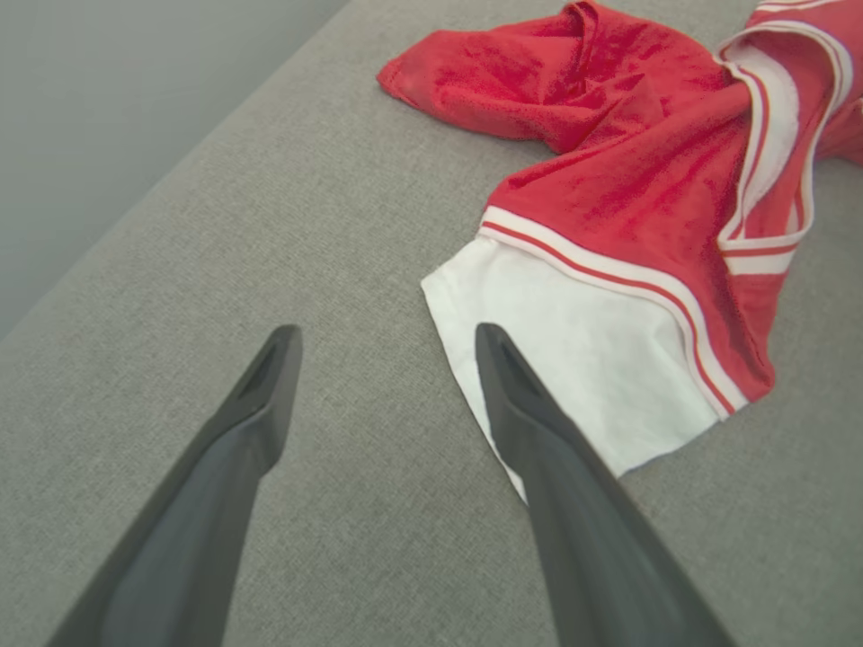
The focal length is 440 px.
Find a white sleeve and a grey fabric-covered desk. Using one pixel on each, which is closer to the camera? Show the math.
White sleeve: pixel (570, 359), depth ≈ 21.1 cm
Grey fabric-covered desk: pixel (156, 296), depth ≈ 27.6 cm
Depths: 21.1 < 27.6
Closer to the camera: white sleeve
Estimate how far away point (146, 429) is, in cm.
23.8
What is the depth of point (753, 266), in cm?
19.3
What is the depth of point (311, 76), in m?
0.35
